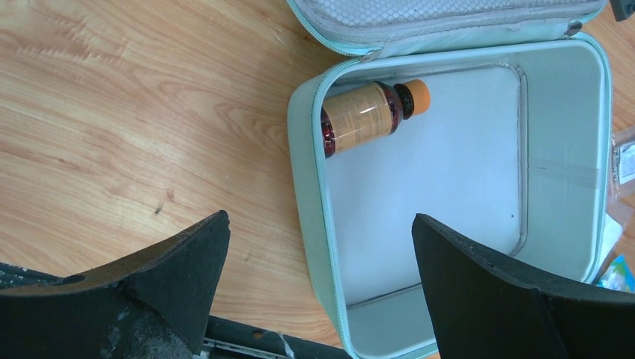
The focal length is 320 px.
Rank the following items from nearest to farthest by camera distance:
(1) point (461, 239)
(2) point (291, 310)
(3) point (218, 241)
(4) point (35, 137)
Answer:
1. (1) point (461, 239)
2. (3) point (218, 241)
3. (4) point (35, 137)
4. (2) point (291, 310)

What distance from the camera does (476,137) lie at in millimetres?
318

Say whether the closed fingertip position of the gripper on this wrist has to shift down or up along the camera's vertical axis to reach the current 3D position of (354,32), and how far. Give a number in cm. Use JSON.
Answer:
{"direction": "up", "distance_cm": 10.1}

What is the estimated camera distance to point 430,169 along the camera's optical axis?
310 mm

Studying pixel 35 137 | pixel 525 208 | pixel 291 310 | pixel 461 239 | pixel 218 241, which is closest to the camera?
pixel 461 239

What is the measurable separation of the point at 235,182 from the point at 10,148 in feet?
0.50

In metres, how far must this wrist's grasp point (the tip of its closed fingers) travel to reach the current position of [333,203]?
0.14

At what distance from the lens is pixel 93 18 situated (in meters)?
0.22

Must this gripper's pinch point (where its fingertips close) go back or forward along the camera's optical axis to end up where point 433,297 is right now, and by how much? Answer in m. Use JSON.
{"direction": "back", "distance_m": 0.028}

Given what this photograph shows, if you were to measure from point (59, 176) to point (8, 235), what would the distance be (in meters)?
0.05

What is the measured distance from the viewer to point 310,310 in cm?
30.8

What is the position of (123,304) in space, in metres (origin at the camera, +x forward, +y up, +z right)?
(0.070, -0.027, -0.044)

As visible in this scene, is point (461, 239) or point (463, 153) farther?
point (463, 153)

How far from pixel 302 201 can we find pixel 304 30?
14.0cm

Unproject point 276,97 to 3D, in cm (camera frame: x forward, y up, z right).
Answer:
(26.6, 7.0, -3.8)

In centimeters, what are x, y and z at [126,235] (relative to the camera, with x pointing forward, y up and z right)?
(25.1, -4.2, -15.4)

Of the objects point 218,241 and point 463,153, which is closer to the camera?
point 218,241

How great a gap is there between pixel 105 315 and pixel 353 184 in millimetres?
237

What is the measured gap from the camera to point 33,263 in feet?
0.77

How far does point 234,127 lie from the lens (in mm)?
260

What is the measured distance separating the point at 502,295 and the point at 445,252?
0.116ft

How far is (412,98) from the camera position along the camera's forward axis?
255mm

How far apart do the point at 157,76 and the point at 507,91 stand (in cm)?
31.7

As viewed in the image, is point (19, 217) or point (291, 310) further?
point (291, 310)

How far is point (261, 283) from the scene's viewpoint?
290 mm

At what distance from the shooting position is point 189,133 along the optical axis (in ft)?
0.83

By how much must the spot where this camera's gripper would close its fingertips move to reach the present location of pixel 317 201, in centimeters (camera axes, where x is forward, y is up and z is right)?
(6.4, 0.5, -0.3)
